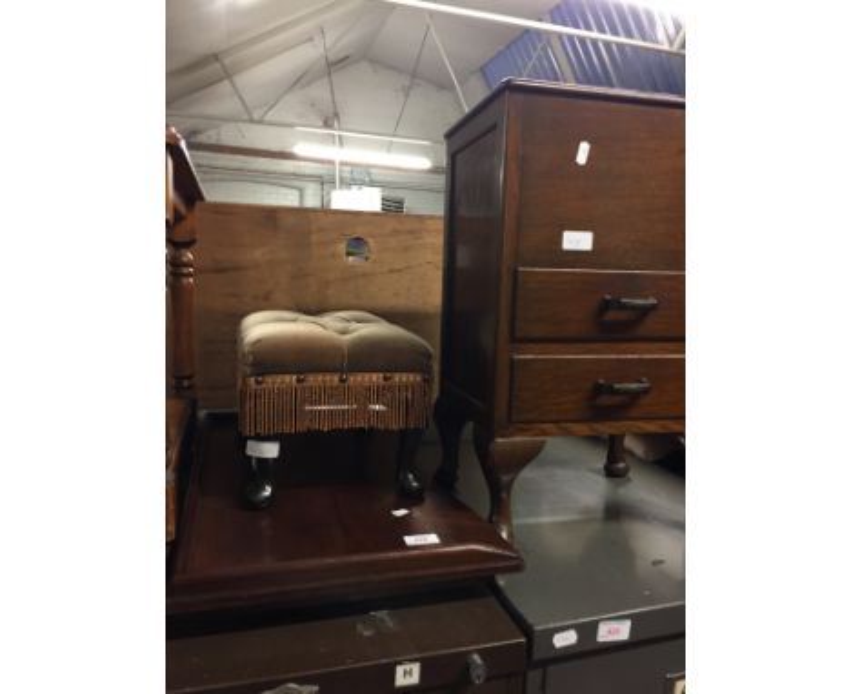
Report the longest visible dimension of the wooden cabinet located at [560, 277]. Say it as you would aloud.

Sixty-five centimetres

Looking at this photo, what's the depth of the wooden headboard panel located at [306, 277]? Say it as you would aloud.

One hundred sixty-five centimetres

distance camera the wooden cabinet located at [560, 277]
Say it as you would aloud.

One hundred five centimetres

